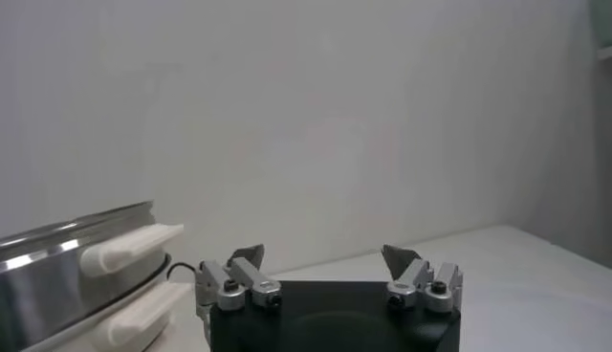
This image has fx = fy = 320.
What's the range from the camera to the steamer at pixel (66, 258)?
About 23.8 centimeters from the camera.
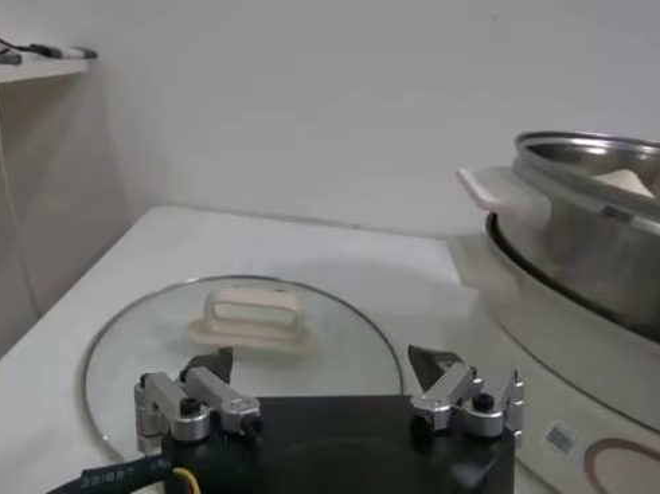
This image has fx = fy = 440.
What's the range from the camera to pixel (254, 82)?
About 63.1 centimeters from the camera.
